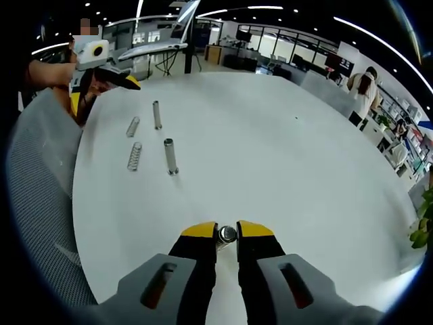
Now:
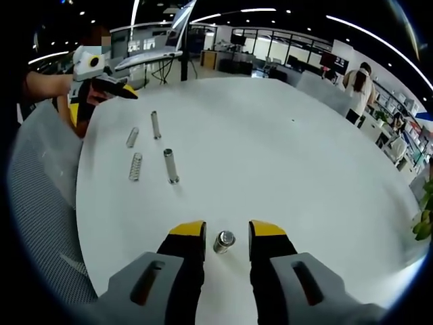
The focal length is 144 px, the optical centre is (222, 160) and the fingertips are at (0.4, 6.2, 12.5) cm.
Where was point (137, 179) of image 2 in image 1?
[135, 169]
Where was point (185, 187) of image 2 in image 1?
[184, 179]
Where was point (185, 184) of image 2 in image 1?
[184, 176]
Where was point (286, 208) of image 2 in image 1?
[285, 206]
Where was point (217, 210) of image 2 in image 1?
[216, 205]
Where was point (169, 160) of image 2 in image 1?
[169, 150]
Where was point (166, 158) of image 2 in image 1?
[166, 148]
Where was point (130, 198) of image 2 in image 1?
[128, 188]
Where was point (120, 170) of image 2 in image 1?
[119, 159]
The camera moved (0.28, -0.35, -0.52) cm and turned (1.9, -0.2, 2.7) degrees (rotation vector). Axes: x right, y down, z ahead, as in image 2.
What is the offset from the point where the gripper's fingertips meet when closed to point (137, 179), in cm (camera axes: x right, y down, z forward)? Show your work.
In image 1: (135, 169)
Lens distortion: too large to triangulate
Depth ≈ 19.6 cm
Right of the camera ≈ -13.4 cm
Down from the camera ≈ 3.1 cm
Offset = (right, down, depth) - fingertips = (-13.4, 3.1, 19.6) - (0.4, 6.2, 12.5) = (-13.8, -3.1, 7.1) cm
Between the fingers? no
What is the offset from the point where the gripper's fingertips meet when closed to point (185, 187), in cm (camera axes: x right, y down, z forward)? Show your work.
In image 1: (184, 179)
Lens distortion: small
With the camera's turn undone = (184, 179) rotated by (-1.9, 0.2, -2.7) degrees = (185, 186)
Disparity in y = 186 - 187 = -1 px, too small to triangulate
Depth ≈ 20.1 cm
Right of the camera ≈ -5.3 cm
Down from the camera ≈ 4.0 cm
Offset = (right, down, depth) - fingertips = (-5.3, 4.0, 20.1) - (0.4, 6.2, 12.5) = (-5.7, -2.2, 7.6) cm
Between the fingers? no
